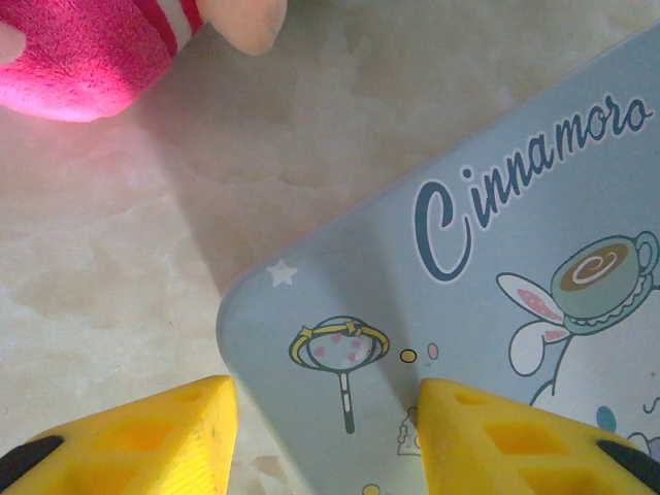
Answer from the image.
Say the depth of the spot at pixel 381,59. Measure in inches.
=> 6.9 in
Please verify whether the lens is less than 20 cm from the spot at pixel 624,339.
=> Yes
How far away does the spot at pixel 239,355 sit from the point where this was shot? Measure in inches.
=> 3.4 in
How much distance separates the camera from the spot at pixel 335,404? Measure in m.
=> 0.090 m
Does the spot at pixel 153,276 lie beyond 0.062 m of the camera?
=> Yes
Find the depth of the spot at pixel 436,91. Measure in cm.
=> 18.2 cm
